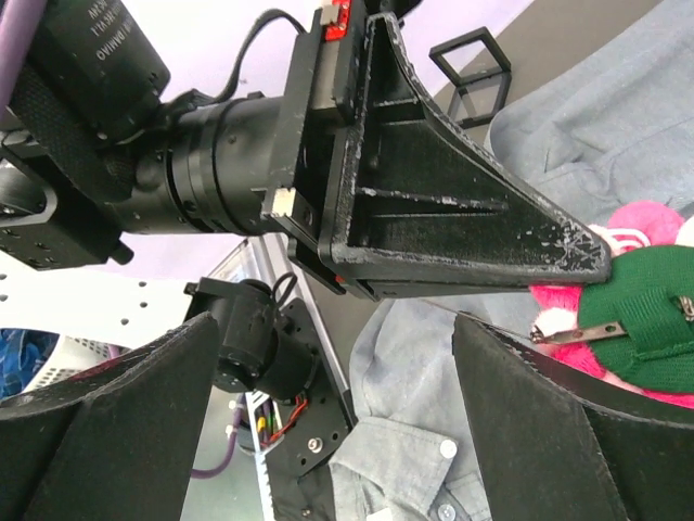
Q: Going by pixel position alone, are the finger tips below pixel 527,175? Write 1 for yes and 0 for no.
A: 1
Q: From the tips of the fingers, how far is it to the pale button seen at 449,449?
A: 20.5 cm
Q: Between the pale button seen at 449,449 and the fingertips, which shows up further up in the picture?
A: the fingertips
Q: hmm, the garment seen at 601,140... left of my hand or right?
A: right
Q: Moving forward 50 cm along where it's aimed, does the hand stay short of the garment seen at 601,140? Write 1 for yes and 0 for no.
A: 0
